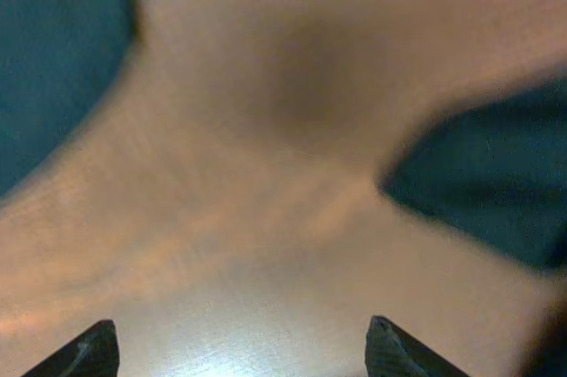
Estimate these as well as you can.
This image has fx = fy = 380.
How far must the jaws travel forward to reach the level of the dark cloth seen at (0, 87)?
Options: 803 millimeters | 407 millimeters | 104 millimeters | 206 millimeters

206 millimeters

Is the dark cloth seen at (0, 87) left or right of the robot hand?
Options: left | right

left

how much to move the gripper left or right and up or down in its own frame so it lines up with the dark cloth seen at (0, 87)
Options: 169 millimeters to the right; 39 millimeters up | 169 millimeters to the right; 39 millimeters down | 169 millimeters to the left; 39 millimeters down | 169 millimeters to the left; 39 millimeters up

169 millimeters to the left; 39 millimeters up

